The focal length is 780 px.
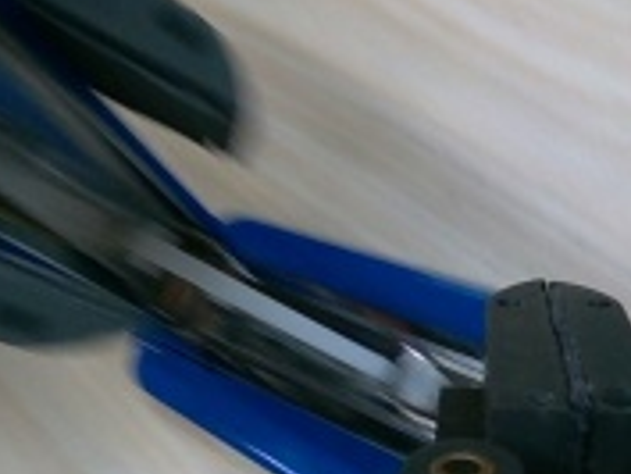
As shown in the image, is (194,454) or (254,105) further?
(254,105)

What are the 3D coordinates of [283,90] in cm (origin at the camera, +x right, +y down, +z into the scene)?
(-0.8, -4.1, 23.0)

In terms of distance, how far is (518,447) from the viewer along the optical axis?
0.237ft

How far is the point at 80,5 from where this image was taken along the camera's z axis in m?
0.107

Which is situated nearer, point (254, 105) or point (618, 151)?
point (618, 151)

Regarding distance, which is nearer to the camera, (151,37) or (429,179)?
(151,37)

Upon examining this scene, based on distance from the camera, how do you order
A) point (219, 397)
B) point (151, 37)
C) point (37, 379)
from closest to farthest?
point (151, 37) → point (219, 397) → point (37, 379)

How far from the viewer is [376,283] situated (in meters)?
0.174

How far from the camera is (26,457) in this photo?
8.13 inches

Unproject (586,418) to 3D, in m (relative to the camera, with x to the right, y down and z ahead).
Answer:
(0.026, 0.018, 0.070)

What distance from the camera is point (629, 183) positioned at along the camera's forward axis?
176 millimetres

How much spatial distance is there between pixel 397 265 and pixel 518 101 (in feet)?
0.190

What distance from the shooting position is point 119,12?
0.354ft

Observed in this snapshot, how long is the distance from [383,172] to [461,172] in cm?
2.1

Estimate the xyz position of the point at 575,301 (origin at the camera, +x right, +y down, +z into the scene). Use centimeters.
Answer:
(3.4, 0.8, 9.6)

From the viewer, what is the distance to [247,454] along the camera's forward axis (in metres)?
0.175

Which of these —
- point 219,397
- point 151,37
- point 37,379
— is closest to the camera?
point 151,37

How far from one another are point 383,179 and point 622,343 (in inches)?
4.93

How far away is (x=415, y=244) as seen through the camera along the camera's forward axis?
0.191 metres

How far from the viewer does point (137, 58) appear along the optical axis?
106 millimetres

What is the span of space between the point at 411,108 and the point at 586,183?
53 mm

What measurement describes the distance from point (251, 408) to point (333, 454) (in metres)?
0.023

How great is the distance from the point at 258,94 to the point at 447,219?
7.3 centimetres
